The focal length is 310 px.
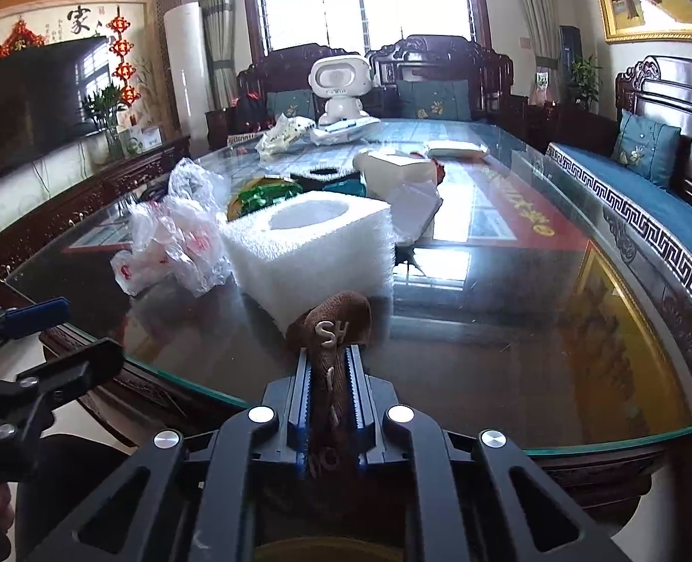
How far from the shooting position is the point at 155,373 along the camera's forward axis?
0.152 m

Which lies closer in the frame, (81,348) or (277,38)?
(81,348)

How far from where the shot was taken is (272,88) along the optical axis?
6.899 feet

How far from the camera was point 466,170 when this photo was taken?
0.452 meters

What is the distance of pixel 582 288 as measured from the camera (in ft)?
0.610

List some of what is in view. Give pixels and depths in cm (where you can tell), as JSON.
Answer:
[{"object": "glass table", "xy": [526, 369]}, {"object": "white foam block", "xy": [312, 249], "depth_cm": 15.1}]

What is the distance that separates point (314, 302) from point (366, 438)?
0.094 meters

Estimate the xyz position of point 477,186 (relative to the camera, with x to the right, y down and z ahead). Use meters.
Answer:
(0.180, -0.127, 0.378)

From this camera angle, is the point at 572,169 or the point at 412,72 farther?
the point at 412,72

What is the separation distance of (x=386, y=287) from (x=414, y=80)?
2.293 m

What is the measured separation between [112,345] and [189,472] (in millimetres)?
77

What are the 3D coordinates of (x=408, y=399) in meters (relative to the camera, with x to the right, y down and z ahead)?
(0.030, 0.056, 0.136)

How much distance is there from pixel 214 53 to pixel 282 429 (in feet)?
9.811

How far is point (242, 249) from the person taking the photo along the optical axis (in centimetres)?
16.2

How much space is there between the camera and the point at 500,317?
17.4cm

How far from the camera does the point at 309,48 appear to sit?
1.893 m

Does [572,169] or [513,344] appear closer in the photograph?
[513,344]

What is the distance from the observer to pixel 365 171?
1.181ft
